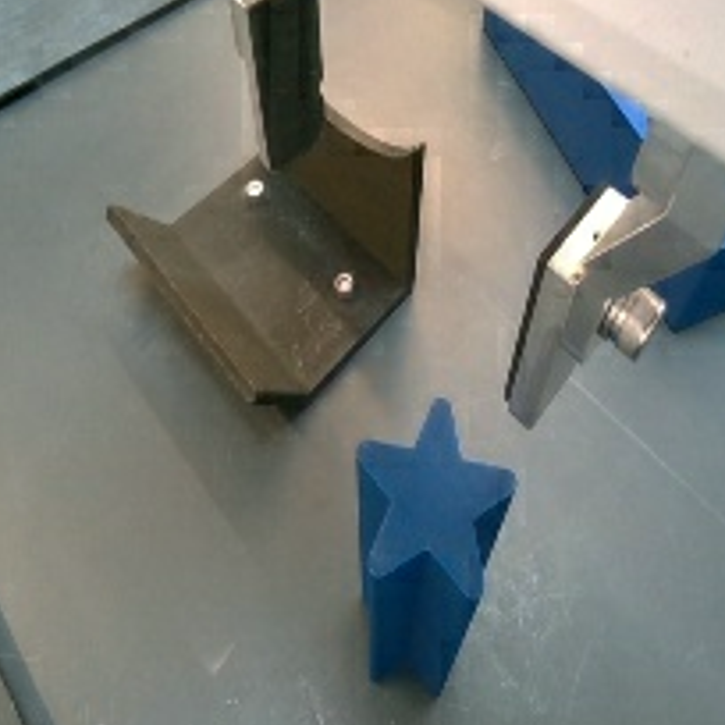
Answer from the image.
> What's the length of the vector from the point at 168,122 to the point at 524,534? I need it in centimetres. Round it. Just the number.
29
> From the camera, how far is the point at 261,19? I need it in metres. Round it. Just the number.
0.13
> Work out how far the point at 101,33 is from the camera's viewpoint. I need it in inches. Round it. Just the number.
16
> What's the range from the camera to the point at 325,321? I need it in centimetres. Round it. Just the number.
29
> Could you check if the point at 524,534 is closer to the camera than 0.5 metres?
yep
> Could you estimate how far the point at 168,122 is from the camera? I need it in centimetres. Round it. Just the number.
36
